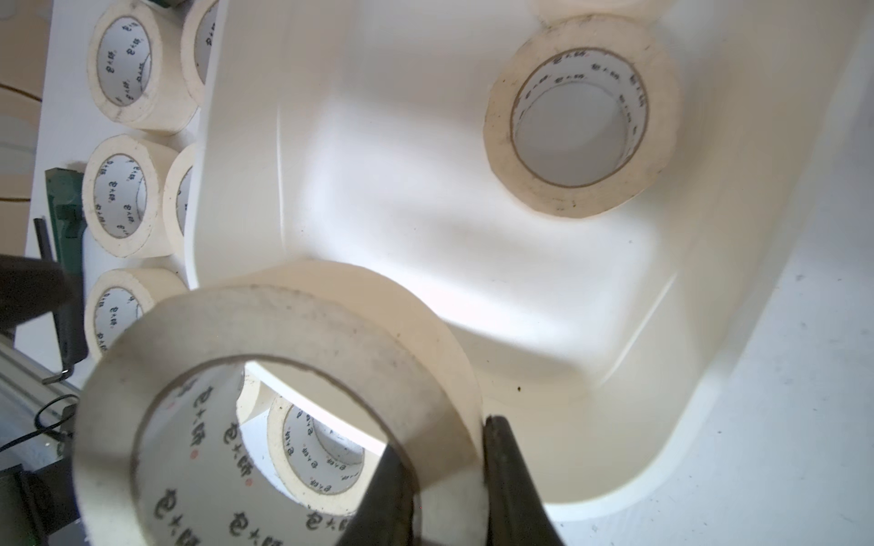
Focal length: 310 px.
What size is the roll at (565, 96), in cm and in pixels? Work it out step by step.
Physical size ≈ 11.6 cm
Edge pixels: (522, 46), (645, 187)
Size in the image = √((645 − 522)² + (187 − 46)²) = 187 px
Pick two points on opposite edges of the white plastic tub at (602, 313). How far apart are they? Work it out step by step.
Physical size ≈ 34.6 cm
Edge pixels: (187, 259), (783, 259)
Size in the image = 783 − 187 = 596 px
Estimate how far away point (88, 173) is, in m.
0.312
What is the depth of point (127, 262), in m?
0.347
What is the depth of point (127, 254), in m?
0.304
